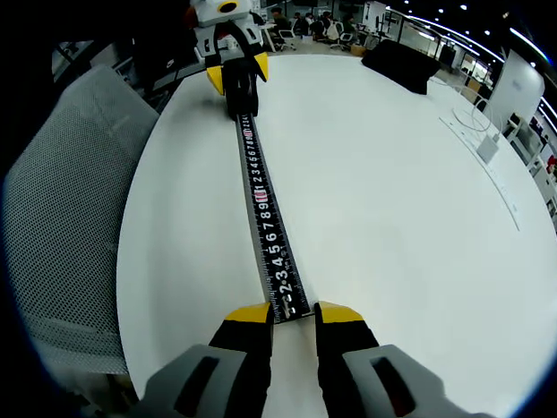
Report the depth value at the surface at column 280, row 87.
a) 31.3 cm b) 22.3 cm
a
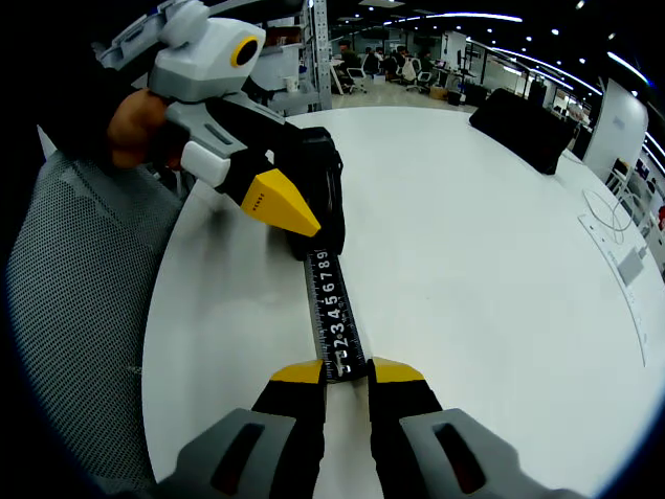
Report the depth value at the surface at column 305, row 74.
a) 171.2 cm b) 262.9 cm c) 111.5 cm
c
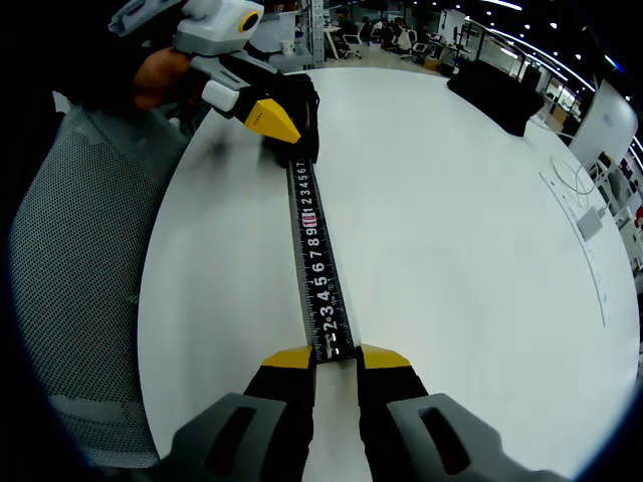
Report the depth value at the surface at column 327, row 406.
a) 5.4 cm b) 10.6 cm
b
